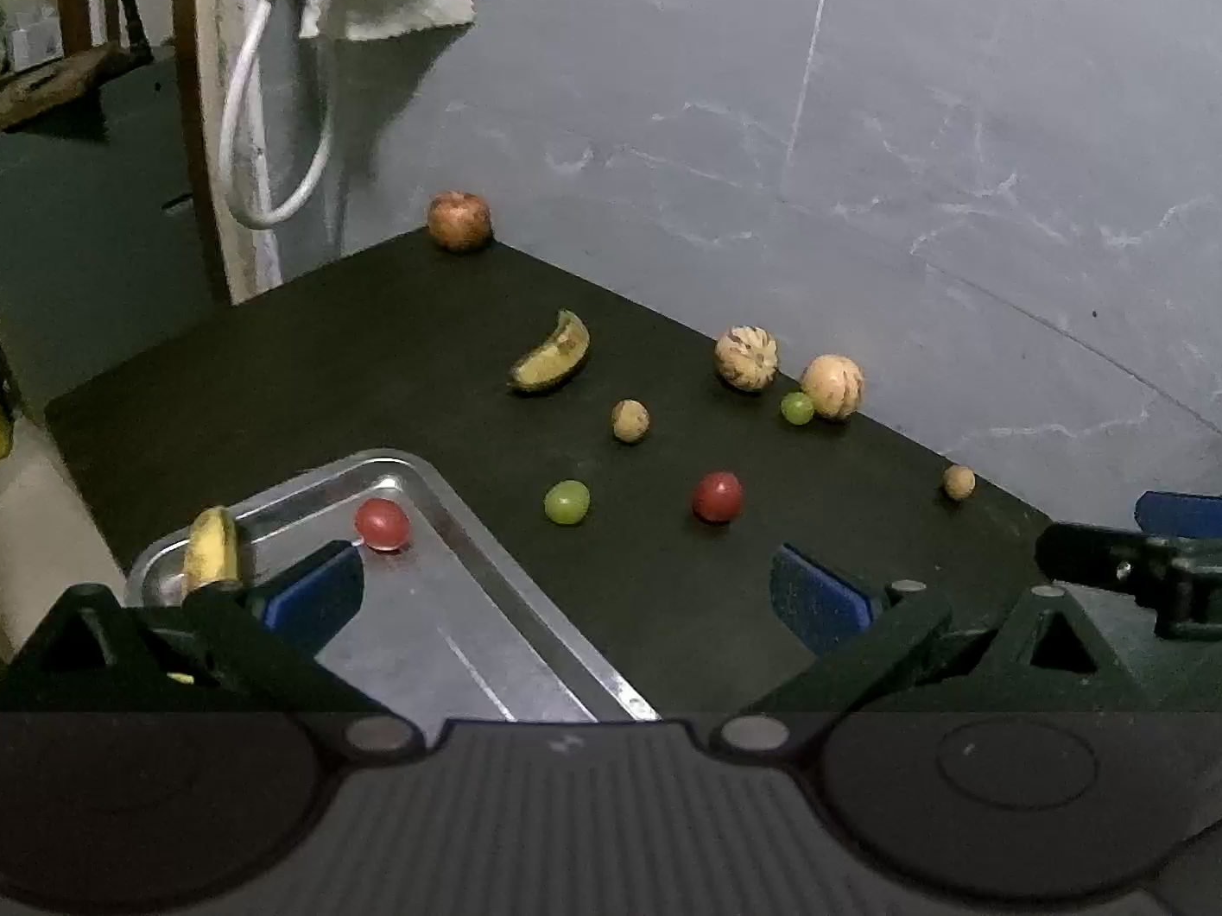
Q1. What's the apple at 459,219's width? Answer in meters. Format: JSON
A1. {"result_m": 0.067}

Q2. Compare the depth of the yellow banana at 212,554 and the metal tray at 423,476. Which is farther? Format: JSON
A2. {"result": "metal tray"}

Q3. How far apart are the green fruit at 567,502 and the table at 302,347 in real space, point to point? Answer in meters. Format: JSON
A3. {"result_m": 0.271}

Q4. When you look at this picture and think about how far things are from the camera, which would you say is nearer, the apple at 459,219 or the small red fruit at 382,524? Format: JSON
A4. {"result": "small red fruit"}

